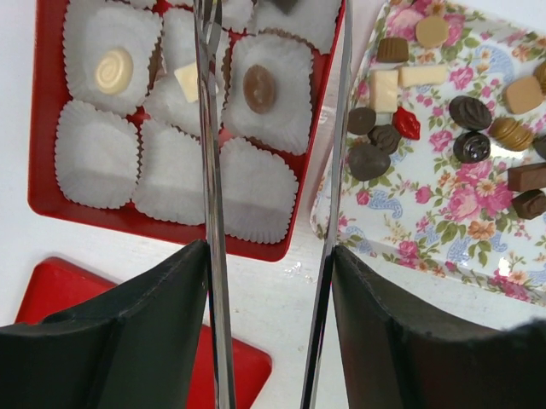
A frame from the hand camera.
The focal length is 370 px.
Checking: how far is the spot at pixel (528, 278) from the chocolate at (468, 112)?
17.8 centimeters
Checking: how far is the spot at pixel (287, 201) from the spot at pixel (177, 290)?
23.1 centimeters
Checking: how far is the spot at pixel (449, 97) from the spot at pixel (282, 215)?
17.4 centimeters
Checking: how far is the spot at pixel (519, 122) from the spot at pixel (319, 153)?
17.5 centimeters
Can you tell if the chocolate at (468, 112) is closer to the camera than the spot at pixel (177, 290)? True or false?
false
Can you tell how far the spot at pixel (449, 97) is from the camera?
30.7 centimeters
